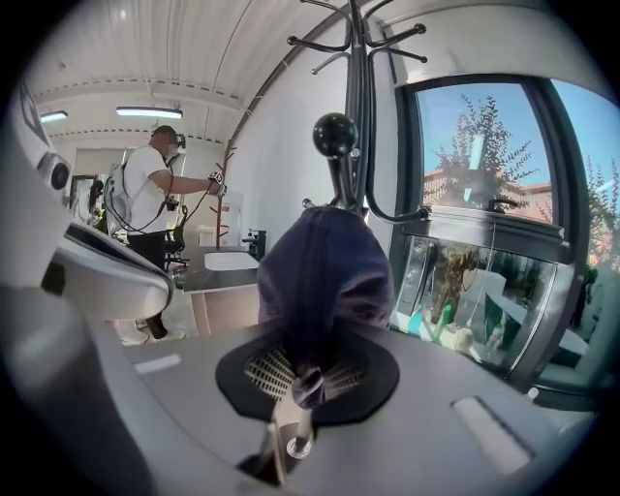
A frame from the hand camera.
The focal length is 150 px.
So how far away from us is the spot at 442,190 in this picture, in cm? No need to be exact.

Approximately 45cm.

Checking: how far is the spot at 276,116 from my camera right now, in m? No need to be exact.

0.93m.

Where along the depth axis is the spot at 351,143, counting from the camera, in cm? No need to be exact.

About 6cm from the camera.

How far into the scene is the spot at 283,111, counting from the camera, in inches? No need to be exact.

That's 33in.

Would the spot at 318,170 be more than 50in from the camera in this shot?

no

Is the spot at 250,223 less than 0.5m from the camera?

no

